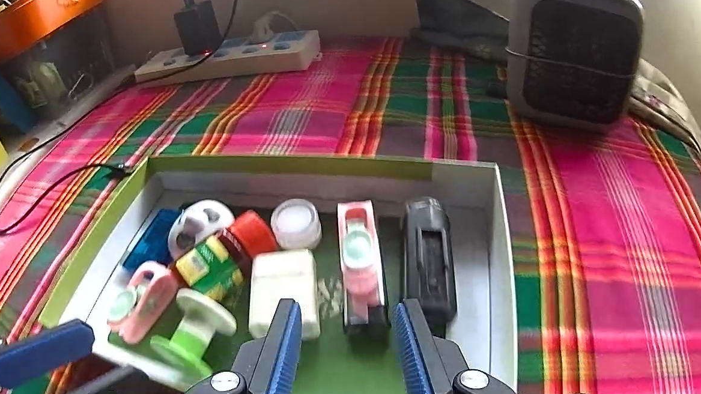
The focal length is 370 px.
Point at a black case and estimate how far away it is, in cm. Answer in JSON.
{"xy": [429, 262], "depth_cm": 17.6}
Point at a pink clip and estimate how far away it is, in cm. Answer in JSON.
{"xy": [361, 271], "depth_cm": 16.6}
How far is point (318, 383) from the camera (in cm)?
16.1
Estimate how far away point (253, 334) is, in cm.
16.9
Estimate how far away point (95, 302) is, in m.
0.200
